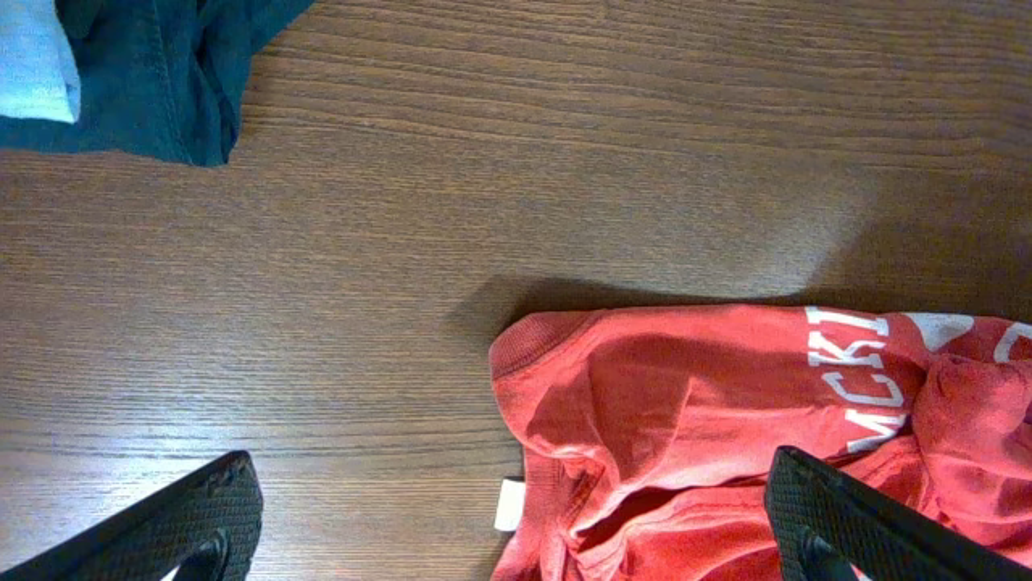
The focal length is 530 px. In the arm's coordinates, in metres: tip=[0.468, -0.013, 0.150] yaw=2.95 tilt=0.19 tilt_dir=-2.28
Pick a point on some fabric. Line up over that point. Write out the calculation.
Fabric: pixel (657, 397)
Where the gripper would land: (485, 266)
Gap right in the picture: about 0.077 m
Gap up in the picture: about -0.055 m
Picture right, in the arm's axes = (cos(yaw), sin(yaw)) = (cos(2.95), sin(2.95)) = (-0.982, 0.190)
Picture up, in the arm's axes = (-sin(yaw), cos(yaw)) = (-0.190, -0.982)
Move = gap right * picture right + gap up * picture up = 0.077 * (-0.982, 0.190) + (-0.055) * (-0.190, -0.982) = (-0.065, 0.069) m
Goal = tip + move = (0.468, -0.013) + (-0.065, 0.069) = (0.403, 0.056) m
Distance to move = sqrt((-0.065)^2 + 0.069^2) = 0.095 m
Already lined up (within 0.02 m)? 0.095 >= 0.02, so no
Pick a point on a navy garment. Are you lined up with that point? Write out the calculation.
Navy garment: pixel (163, 50)
Where the gripper would land: (485, 266)
Gap right in the picture: about -0.107 m
Gap up in the picture: about 0.084 m
Picture right, in the arm's axes = (cos(yaw), sin(yaw)) = (cos(2.95), sin(2.95)) = (-0.982, 0.190)
Picture up, in the arm's axes = (-sin(yaw), cos(yaw)) = (-0.190, -0.982)
Move = gap right * picture right + gap up * picture up = -0.107 * (-0.982, 0.190) + 0.084 * (-0.190, -0.982) = (0.089, -0.103) m
Goal = tip + move = (0.468, -0.013) + (0.089, -0.103) = (0.557, -0.116) m
Distance to move = sqrt(0.089^2 + (-0.103)^2) = 0.136 m
Lined up (within 0.02 m)? 0.136 >= 0.02, so no
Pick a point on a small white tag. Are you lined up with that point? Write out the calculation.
Small white tag: pixel (513, 489)
Where the gripper would land: (485, 266)
Gap right in the picture: about 0.014 m
Gap up in the picture: about -0.127 m
Picture right, in the arm's axes = (cos(yaw), sin(yaw)) = (cos(2.95), sin(2.95)) = (-0.982, 0.190)
Picture up, in the arm's axes = (-sin(yaw), cos(yaw)) = (-0.190, -0.982)
Move = gap right * picture right + gap up * picture up = 0.014 * (-0.982, 0.190) + (-0.127) * (-0.190, -0.982) = (0.010, 0.127) m
Goal = tip + move = (0.468, -0.013) + (0.010, 0.127) = (0.478, 0.114) m
Distance to move = sqrt(0.010^2 + 0.127^2) = 0.127 m
Lined up (within 0.02 m)? 0.127 >= 0.02, so no
